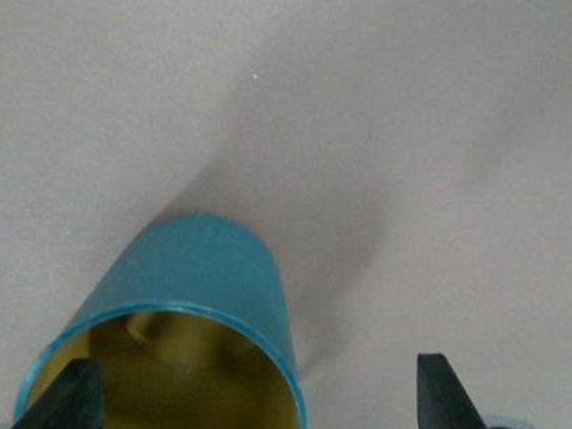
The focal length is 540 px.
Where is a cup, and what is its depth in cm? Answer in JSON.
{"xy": [185, 329], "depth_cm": 24.0}
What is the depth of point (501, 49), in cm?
23.0
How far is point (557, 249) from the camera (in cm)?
25.0
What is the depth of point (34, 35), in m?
0.216
